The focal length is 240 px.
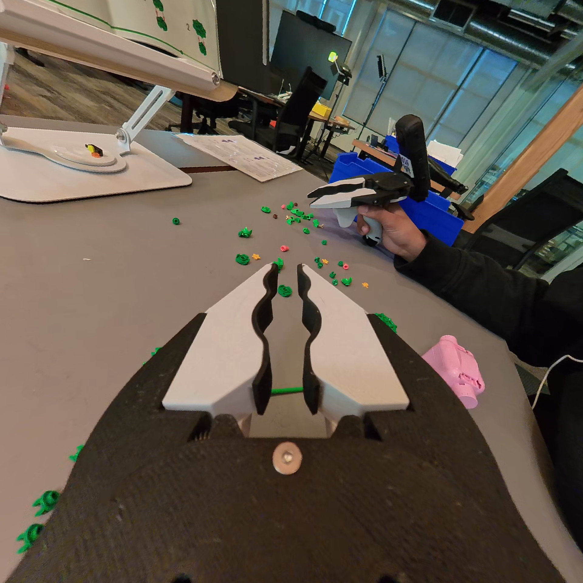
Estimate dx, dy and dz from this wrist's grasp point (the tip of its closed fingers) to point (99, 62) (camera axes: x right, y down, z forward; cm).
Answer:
(-16.4, -18.1, 5.6)

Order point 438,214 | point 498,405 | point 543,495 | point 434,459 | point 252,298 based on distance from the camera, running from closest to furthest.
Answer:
point 434,459 → point 252,298 → point 543,495 → point 498,405 → point 438,214

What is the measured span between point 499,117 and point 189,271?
675.5 centimetres

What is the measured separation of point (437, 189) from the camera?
1.492 m

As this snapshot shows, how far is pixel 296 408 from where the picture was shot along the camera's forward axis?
0.592 ft

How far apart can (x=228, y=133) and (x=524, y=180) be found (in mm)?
3355

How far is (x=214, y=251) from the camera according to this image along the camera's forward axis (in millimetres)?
282

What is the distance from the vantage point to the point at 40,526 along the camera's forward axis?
0.327 feet

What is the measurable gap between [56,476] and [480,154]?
21.836 feet

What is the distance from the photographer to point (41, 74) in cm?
251.8

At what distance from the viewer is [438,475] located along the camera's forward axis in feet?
0.157

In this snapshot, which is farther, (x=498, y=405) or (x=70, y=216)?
(x=498, y=405)

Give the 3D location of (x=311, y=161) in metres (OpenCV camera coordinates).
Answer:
(0.367, -2.333, 4.375)

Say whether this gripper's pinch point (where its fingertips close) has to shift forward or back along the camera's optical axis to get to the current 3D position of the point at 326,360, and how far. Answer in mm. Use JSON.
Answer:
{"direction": "back", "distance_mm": 76}

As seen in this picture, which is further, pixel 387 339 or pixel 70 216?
pixel 70 216

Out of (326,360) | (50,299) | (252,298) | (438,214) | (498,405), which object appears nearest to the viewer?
(326,360)

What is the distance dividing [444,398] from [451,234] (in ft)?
1.695

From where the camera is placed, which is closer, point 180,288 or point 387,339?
point 387,339

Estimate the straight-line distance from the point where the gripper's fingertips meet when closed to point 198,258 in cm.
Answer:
14.9

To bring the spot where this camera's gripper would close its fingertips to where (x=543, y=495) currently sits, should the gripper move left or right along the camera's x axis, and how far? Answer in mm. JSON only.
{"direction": "right", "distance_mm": 213}

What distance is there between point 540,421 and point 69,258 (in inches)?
20.15

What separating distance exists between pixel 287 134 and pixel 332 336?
8.215ft

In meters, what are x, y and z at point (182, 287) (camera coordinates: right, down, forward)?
(-0.100, -0.004, 0.224)

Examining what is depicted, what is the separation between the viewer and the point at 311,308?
0.333ft

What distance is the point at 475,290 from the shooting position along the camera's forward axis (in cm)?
38.1

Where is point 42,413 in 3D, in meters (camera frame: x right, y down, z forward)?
(-0.130, 0.063, 0.127)

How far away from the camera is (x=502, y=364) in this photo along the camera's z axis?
0.336m
